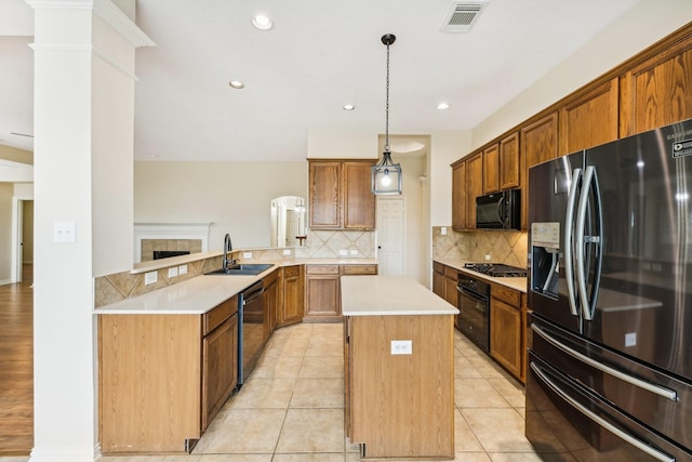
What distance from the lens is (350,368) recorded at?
1.69 meters

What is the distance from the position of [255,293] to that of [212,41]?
2.21m

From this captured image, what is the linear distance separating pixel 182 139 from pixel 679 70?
590 cm

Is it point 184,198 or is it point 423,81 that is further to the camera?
point 184,198

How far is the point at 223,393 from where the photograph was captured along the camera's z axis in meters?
2.09

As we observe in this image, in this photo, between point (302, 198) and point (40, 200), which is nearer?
point (40, 200)

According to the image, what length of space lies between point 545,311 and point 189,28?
3.17 meters

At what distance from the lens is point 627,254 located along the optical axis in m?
1.18

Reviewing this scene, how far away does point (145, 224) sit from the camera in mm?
6340

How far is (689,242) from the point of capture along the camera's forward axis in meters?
1.01

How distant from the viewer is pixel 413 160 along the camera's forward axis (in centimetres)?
627

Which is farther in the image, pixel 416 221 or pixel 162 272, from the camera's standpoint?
pixel 416 221

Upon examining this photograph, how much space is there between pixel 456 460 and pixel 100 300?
2335mm

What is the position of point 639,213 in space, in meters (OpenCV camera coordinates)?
(1.16, -0.07, 1.14)

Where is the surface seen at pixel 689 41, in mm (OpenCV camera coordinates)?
(1756, -968, 1481)

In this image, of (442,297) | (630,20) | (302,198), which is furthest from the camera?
(302,198)

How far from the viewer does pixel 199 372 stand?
69.4 inches

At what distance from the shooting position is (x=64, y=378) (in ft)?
5.54

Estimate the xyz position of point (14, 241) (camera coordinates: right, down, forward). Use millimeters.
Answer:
(-7236, 236, 6324)

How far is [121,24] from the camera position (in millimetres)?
1854

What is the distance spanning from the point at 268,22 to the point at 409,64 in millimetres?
1304

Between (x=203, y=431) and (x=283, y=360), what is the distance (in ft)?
4.00

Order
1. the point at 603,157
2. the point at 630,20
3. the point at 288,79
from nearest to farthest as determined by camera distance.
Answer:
the point at 603,157, the point at 630,20, the point at 288,79
